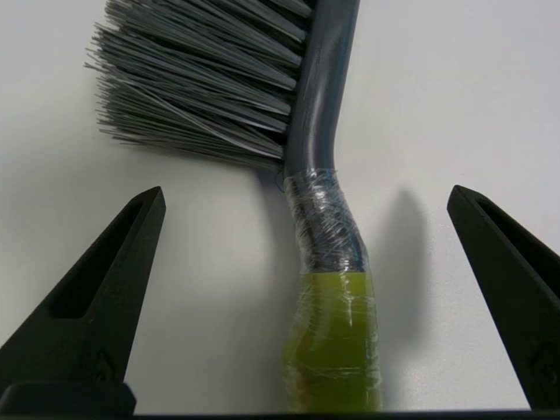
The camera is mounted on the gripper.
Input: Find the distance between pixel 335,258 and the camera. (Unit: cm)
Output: Roughly 10.5 centimetres.
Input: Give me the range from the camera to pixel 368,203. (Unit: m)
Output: Roughly 0.142 metres.
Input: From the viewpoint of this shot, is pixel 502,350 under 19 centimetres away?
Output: yes
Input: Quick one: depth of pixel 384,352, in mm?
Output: Depth: 128 millimetres.
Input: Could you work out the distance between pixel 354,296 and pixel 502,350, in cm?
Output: I get 6.9 centimetres.
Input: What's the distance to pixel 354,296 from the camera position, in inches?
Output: 4.0 inches, roughly.
